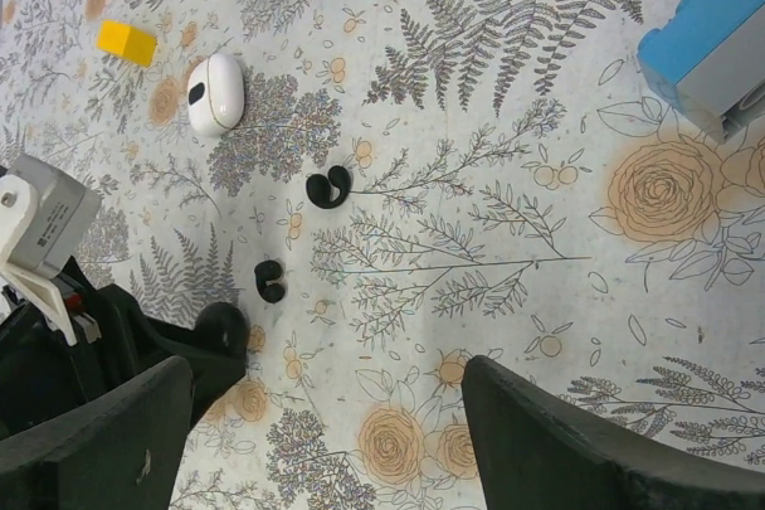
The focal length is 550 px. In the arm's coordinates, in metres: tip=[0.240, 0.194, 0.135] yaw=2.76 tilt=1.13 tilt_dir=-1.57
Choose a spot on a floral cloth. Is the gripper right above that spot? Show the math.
Floral cloth: pixel (589, 246)
Where the gripper would land: (508, 367)
Offset right in the picture ≈ 0.037 m
Offset up in the picture ≈ 0.052 m
Picture right, in the arm's axes = (cos(yaw), sin(yaw)) = (cos(2.76), sin(2.76)) = (-0.928, 0.372)
Picture up, in the arm's axes = (-sin(yaw), cos(yaw)) = (-0.372, -0.928)
Move = offset right * picture right + offset up * picture up = 0.037 * (-0.928, 0.372) + 0.052 * (-0.372, -0.928) = (-0.054, -0.034) m
Goal = tip + move = (0.240, 0.194) + (-0.054, -0.034) = (0.186, 0.160) m
Length of the move = sqrt((-0.054)^2 + (-0.034)^2) = 0.064 m
Lined up (within 0.02 m)? 0.064 >= 0.02, so no
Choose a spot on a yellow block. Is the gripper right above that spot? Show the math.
Yellow block: pixel (126, 43)
Where the gripper would land: (508, 367)
Offset right in the picture ≈ -0.289 m
Offset up in the picture ≈ 0.261 m
Picture right, in the arm's axes = (cos(yaw), sin(yaw)) = (cos(2.76), sin(2.76)) = (-0.928, 0.372)
Picture up, in the arm's axes = (-sin(yaw), cos(yaw)) = (-0.372, -0.928)
Move = offset right * picture right + offset up * picture up = -0.289 * (-0.928, 0.372) + 0.261 * (-0.372, -0.928) = (0.171, -0.350) m
Goal = tip + move = (0.240, 0.194) + (0.171, -0.350) = (0.411, -0.156) m
Length of the move = sqrt(0.171^2 + (-0.350)^2) = 0.390 m
Lined up (within 0.02 m)? 0.390 >= 0.02, so no
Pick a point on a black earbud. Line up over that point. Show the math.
Black earbud: pixel (267, 271)
Where the gripper would land: (508, 367)
Offset right in the picture ≈ -0.142 m
Offset up in the picture ≈ 0.059 m
Picture right, in the arm's axes = (cos(yaw), sin(yaw)) = (cos(2.76), sin(2.76)) = (-0.928, 0.372)
Picture up, in the arm's axes = (-sin(yaw), cos(yaw)) = (-0.372, -0.928)
Move = offset right * picture right + offset up * picture up = -0.142 * (-0.928, 0.372) + 0.059 * (-0.372, -0.928) = (0.110, -0.108) m
Goal = tip + move = (0.240, 0.194) + (0.110, -0.108) = (0.350, 0.086) m
Length of the move = sqrt(0.110^2 + (-0.108)^2) = 0.154 m
Lined up already (within 0.02 m)? 0.154 >= 0.02, so no
